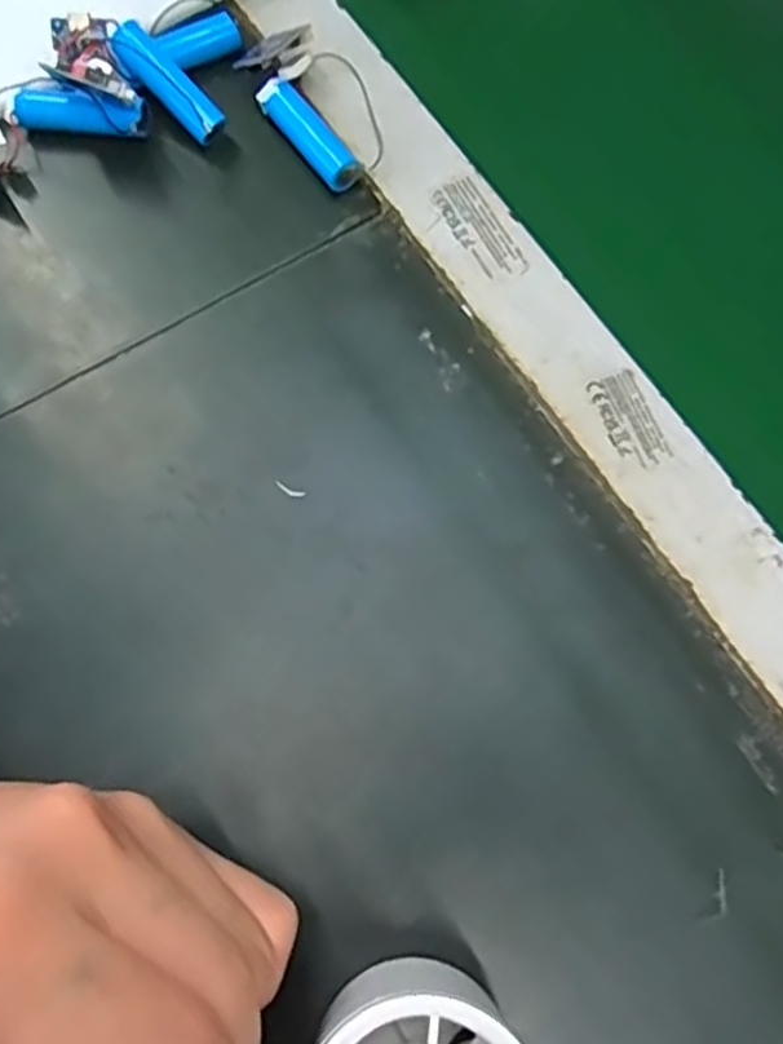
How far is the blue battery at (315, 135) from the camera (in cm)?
32.7
